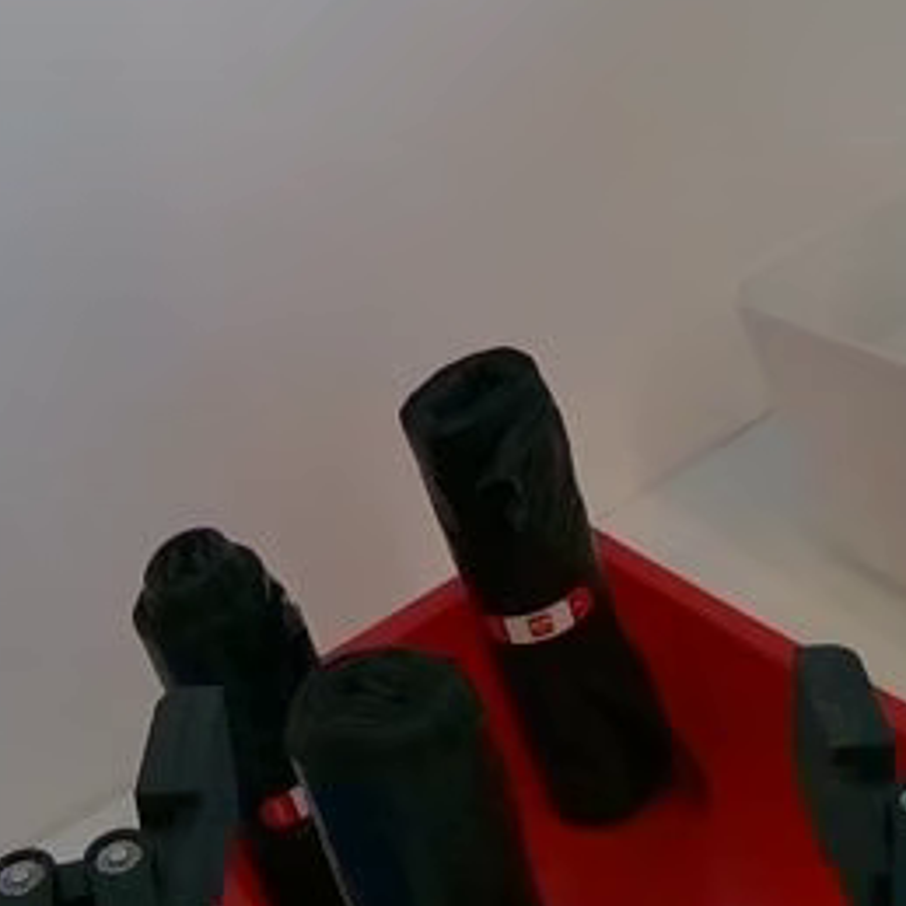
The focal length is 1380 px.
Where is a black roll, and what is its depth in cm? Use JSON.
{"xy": [484, 421], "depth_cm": 39.5}
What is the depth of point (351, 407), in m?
0.562
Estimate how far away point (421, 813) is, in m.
0.275
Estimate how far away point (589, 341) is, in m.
0.613
